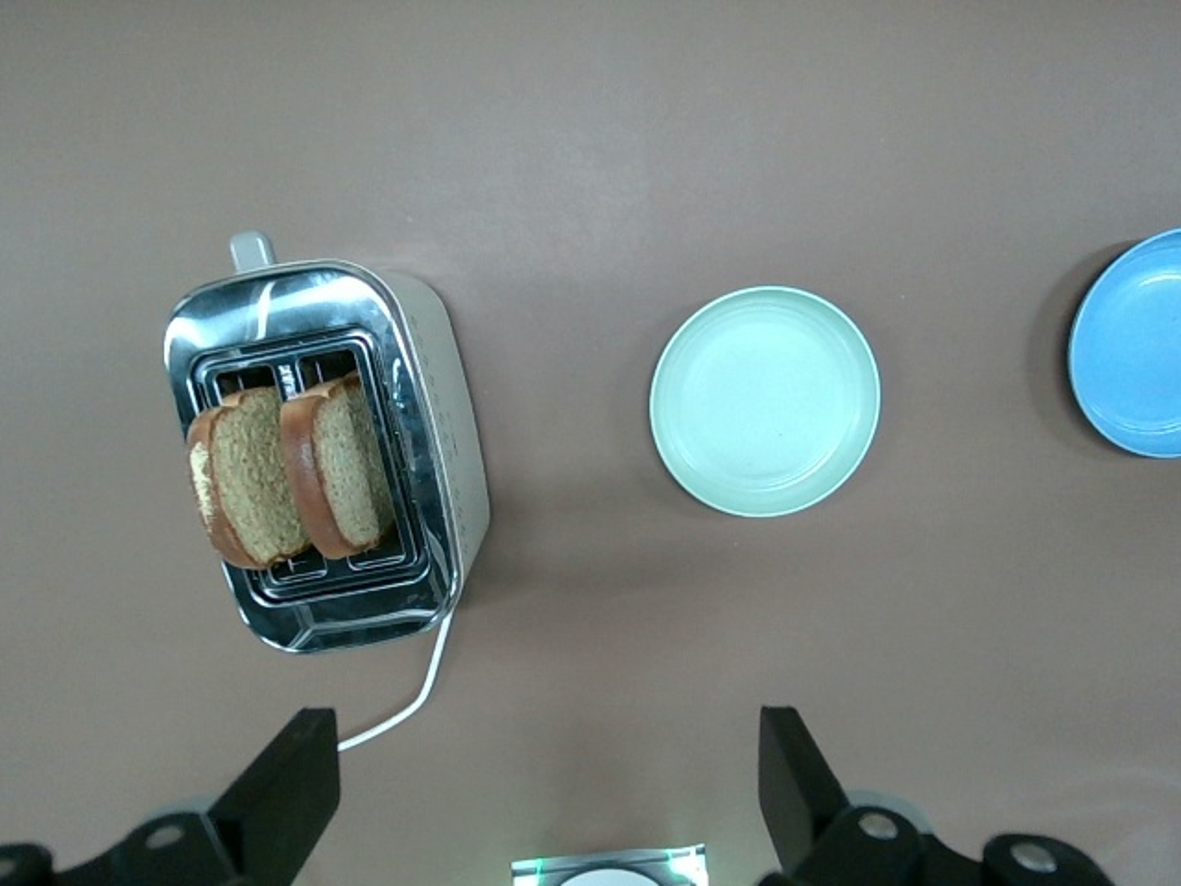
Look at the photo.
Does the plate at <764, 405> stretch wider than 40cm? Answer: No
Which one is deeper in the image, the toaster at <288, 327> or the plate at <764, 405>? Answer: The plate
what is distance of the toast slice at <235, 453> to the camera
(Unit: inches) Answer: 16.5in
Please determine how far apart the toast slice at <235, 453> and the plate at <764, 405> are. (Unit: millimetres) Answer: 419mm
